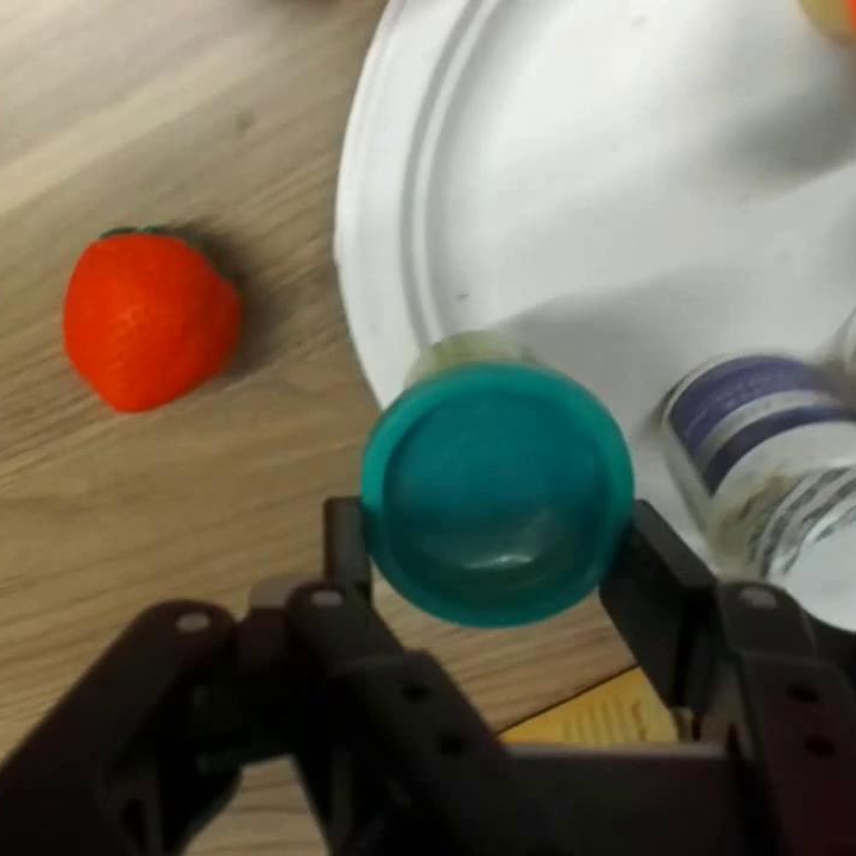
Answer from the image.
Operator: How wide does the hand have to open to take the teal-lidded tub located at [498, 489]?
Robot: about 5.0cm
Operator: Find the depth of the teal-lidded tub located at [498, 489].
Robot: about 16.5cm
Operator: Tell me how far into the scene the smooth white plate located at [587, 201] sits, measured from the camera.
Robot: about 22.6cm
